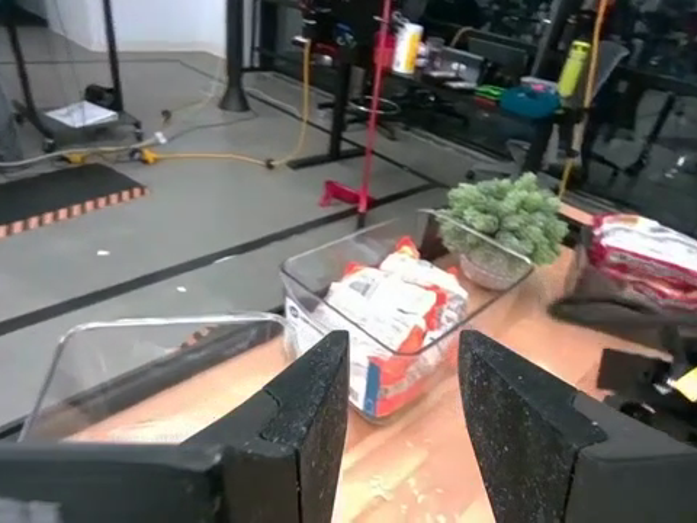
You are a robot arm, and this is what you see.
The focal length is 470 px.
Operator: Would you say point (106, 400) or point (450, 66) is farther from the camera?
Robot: point (450, 66)
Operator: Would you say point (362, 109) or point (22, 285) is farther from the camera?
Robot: point (362, 109)
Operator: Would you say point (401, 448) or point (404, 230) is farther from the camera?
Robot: point (404, 230)
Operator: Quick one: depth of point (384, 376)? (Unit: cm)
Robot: around 36.6 centimetres
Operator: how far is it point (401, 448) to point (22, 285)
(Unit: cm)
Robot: around 189.5 centimetres
